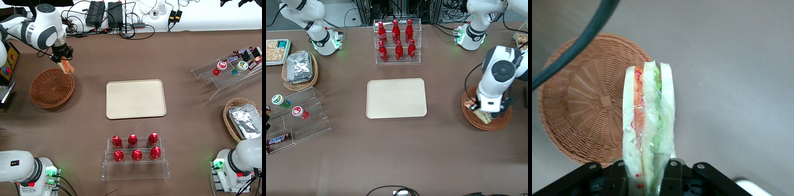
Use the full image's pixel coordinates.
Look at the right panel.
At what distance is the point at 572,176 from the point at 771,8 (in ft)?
1.460

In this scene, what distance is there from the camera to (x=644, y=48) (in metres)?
0.374

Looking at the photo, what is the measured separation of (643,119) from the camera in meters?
0.125

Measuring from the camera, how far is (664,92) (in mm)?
142

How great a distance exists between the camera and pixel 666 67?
159 millimetres

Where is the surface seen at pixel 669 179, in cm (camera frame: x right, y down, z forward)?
(0.3, 4.7, 9.2)

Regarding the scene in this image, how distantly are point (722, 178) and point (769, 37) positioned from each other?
35.9cm

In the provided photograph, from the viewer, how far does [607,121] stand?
1.255 ft

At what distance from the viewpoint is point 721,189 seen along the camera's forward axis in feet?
0.293

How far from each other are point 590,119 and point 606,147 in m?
0.079

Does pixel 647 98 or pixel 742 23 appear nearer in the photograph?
pixel 647 98

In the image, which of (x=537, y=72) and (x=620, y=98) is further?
(x=537, y=72)

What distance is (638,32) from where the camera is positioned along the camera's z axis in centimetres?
37.3

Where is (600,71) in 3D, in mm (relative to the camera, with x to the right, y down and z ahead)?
(-151, -67, 376)

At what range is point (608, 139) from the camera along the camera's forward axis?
0.383m

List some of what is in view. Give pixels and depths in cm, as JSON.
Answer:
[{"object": "basket", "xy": [585, 106], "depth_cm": 38.7}, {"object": "sandwich", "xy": [648, 127], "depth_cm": 12.2}]

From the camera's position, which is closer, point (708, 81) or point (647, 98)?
point (647, 98)

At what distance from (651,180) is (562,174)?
43.9 centimetres
